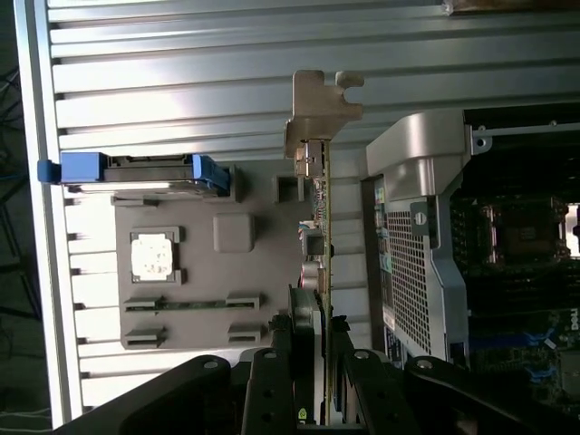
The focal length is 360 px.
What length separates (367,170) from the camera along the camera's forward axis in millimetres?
359

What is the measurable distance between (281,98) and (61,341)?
37.6 cm

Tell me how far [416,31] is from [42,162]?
0.398m

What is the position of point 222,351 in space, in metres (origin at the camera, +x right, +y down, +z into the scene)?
(-0.076, 0.148, 0.409)

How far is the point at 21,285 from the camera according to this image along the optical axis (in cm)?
124.0

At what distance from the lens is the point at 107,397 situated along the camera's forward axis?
410 mm

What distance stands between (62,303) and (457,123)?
43.7 centimetres

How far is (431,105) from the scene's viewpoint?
1.334 feet

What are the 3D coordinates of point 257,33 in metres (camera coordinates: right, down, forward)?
(-0.035, -0.215, 0.404)

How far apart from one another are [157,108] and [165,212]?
0.119 meters

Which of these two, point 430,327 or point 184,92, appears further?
point 184,92

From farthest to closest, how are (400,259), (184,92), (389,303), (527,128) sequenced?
(184,92)
(389,303)
(400,259)
(527,128)

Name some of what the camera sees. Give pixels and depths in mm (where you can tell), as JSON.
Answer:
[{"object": "card", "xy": [325, 227]}, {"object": "silver end bracket", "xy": [322, 103]}, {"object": "grey stand", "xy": [246, 271], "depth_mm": 402}]

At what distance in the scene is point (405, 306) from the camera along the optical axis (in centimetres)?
31.9

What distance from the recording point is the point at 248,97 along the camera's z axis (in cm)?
40.4

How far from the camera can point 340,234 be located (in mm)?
407

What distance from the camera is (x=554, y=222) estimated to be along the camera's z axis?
38.9 centimetres

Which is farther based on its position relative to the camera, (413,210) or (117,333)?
(117,333)
